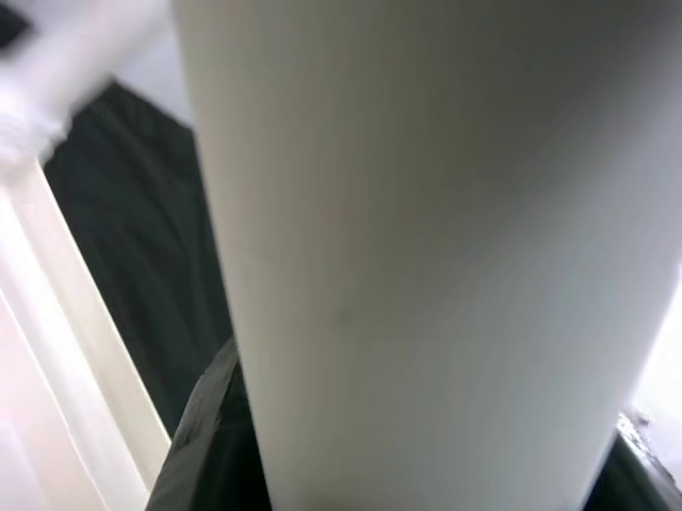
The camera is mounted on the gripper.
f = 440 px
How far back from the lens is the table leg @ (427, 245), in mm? Its depth is about 54 millimetres.
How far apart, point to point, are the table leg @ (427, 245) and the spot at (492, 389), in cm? 2.3 centimetres
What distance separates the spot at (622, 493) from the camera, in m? 0.062 metres from the camera.
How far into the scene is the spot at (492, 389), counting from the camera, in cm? It's 6.0 centimetres away.
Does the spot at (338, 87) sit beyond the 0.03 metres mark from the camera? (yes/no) Yes.
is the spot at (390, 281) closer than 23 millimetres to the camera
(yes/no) No.
